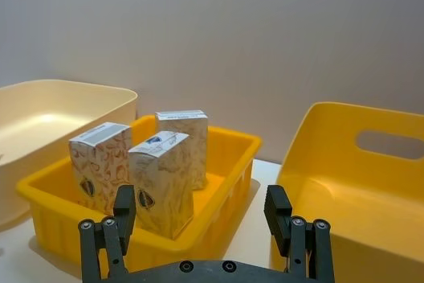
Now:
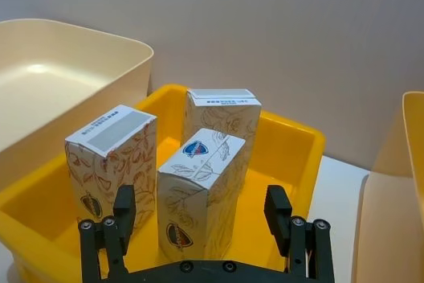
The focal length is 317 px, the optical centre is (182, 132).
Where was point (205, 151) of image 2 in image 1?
[160, 140]
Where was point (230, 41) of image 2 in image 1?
[193, 81]
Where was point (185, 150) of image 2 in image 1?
[146, 141]
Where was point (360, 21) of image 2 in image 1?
[280, 57]
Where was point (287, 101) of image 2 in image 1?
[242, 123]
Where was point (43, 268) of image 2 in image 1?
[56, 210]
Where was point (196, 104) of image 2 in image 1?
[160, 119]
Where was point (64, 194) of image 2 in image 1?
[69, 186]
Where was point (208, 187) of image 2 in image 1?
[157, 156]
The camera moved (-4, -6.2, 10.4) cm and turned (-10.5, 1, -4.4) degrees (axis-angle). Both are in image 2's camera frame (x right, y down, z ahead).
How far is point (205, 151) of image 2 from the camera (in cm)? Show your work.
In image 1: (160, 140)
Lens distortion: small
Corrected for the turn = (160, 140) rotated by (10.5, -1, 4.4) degrees = (156, 80)
Shift in y = 80 - 151 = -71 px
Pixels from centre = 80 - 132 = -52 px
Depth = (focal length × move down - pixels from centre × move ahead) / shift = (317 × (-6.2) - (-52) × 10.4) / (-71) = (-1965.4 - (-540.8)) / (-71) = -1424.6 / (-71) = 20.1 cm
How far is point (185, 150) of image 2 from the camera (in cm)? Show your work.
In image 1: (146, 141)
Lens distortion: small
Corrected for the turn = (146, 141) rotated by (10.5, -1, 4.4) degrees = (142, 79)
Shift in y = 79 - 150 = -71 px
Pixels from centre = 79 - 132 = -53 px
Depth = (focal length × move down - pixels from centre × move ahead) / shift = (317 × (-6.2) - (-53) × 10.4) / (-71) = (-1965.4 - (-551.2)) / (-71) = -1414.2 / (-71) = 19.9 cm
